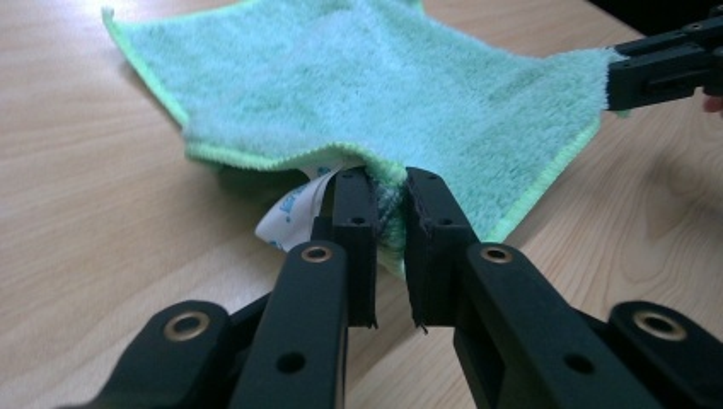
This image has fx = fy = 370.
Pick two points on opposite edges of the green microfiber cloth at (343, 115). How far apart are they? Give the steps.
Physical size ≈ 22.0 cm
Opposite edges: (132, 63), (561, 169)
Apparent size = √((561 - 132)² + (169 - 63)²) = 442 px
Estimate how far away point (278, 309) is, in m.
0.060
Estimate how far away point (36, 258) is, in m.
0.134
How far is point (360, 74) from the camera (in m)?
0.227
